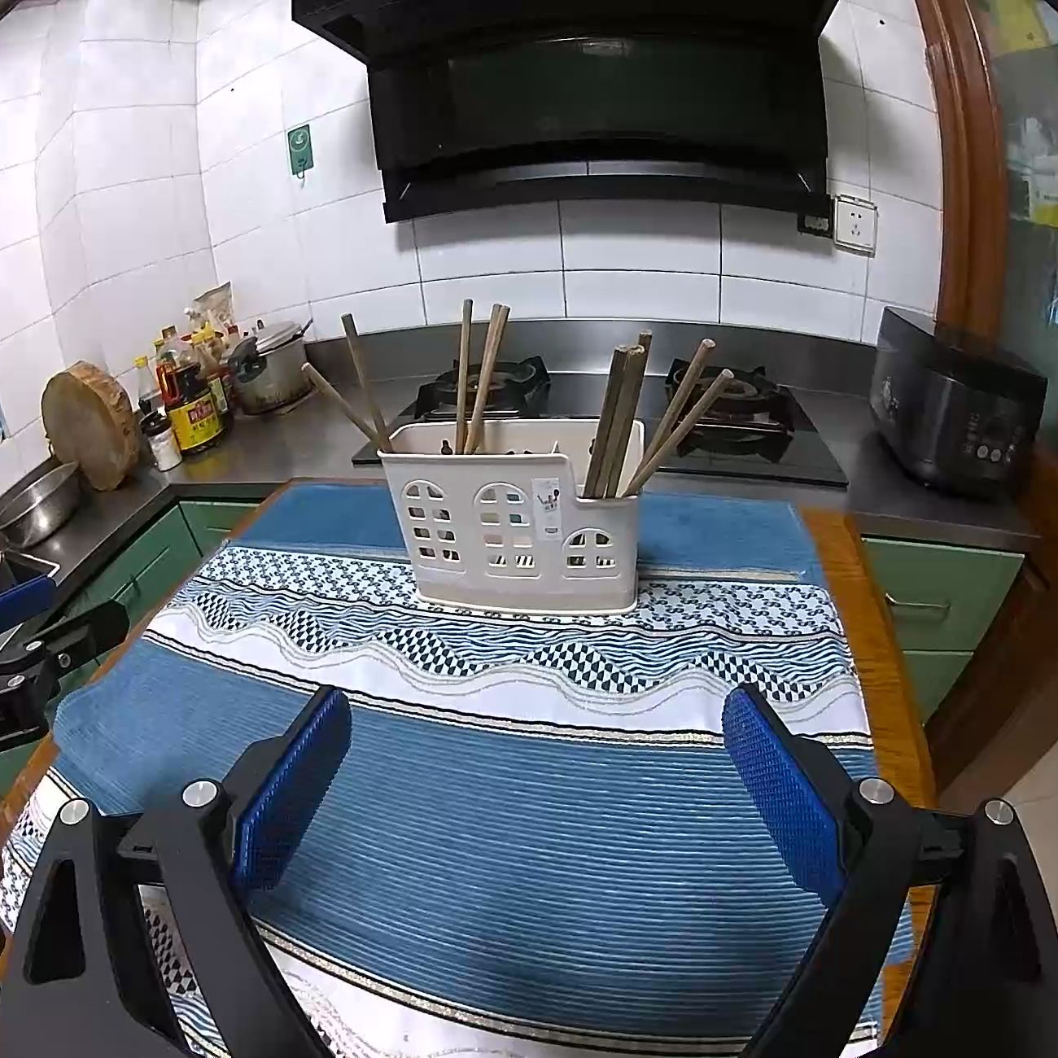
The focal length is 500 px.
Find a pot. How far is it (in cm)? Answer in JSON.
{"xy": [270, 361], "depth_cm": 97.9}
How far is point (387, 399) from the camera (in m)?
1.01
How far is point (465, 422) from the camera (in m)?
0.39
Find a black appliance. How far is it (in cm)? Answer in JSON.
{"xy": [952, 402], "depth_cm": 48.5}
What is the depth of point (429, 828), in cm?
26.8
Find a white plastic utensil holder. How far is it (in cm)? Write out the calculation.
Pixel: (500, 531)
Opposite edges: (398, 516), (637, 516)
Apparent size = 637 - 398 = 239 px
True size: about 18.6 cm
Distance from the camera = focal length * true size / apparent size = 500 * 18.6 / 239 = 38.9 cm
